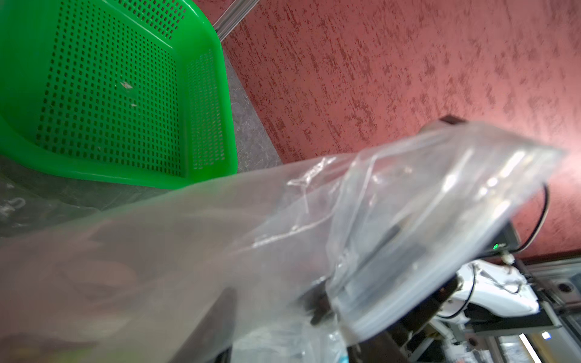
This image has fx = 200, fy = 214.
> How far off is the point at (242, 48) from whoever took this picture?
67.7 centimetres
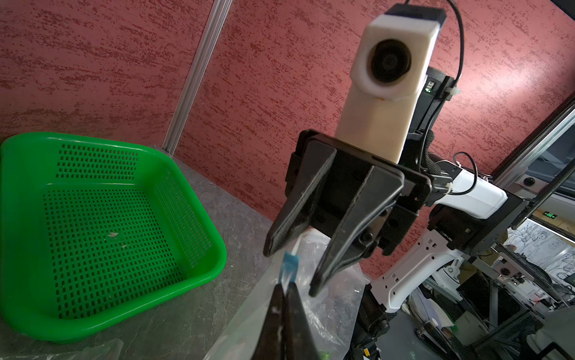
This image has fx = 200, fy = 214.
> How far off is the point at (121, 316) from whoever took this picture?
23.6 centimetres
